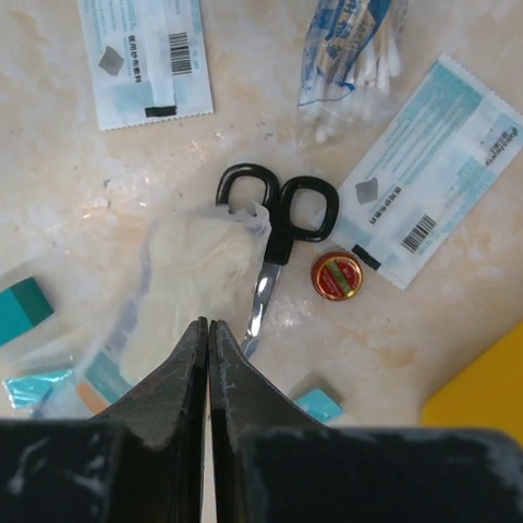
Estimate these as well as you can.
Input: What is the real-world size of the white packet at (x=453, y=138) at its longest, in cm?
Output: The estimate for the length of the white packet at (x=453, y=138) is 10.1 cm.
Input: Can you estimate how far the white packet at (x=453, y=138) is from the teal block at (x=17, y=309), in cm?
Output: The vector from the teal block at (x=17, y=309) to the white packet at (x=453, y=138) has a length of 23.7 cm.
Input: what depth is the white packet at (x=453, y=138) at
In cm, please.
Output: The depth at the white packet at (x=453, y=138) is 23.1 cm.
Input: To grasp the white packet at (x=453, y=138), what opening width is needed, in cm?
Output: The real width of the white packet at (x=453, y=138) is roughly 5.8 cm.
